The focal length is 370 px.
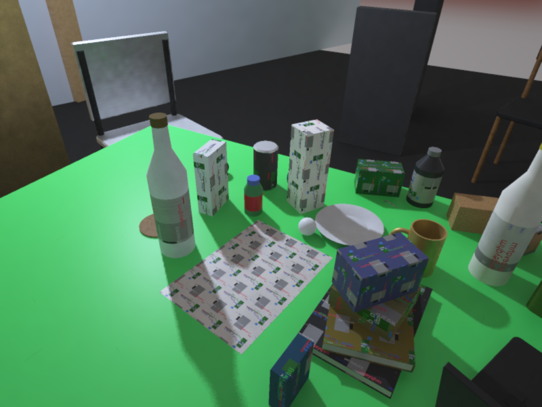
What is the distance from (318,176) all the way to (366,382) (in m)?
0.47

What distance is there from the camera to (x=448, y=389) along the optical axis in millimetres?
390

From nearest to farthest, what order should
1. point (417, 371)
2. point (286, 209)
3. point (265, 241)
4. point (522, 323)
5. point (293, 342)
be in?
point (293, 342)
point (417, 371)
point (522, 323)
point (265, 241)
point (286, 209)

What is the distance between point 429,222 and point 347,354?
33.1 cm

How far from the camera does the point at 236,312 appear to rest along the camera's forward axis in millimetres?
671

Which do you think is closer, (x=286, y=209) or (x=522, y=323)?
(x=522, y=323)

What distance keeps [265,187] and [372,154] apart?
1.79 meters

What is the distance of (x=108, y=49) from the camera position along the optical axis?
5.060ft

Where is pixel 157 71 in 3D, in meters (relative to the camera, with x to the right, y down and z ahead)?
(-0.534, -0.620, 1.734)

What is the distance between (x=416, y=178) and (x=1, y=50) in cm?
173.6

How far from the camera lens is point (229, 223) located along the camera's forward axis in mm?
887

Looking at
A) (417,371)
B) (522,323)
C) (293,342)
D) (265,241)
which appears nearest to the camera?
(293,342)

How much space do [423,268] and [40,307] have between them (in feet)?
2.20

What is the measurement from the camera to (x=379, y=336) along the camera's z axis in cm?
59.6

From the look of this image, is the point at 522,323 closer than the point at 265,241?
Yes

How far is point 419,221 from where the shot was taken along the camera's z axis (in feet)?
2.47

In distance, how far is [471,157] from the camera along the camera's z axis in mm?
2612

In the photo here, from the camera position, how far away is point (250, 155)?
3.866 feet

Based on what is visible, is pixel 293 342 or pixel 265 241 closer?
pixel 293 342

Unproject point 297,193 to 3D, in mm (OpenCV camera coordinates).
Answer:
(66, -24, 910)

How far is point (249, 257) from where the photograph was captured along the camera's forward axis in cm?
79.1

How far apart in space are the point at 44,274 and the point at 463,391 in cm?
74.3

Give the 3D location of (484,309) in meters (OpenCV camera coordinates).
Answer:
(0.401, 0.199, 0.693)
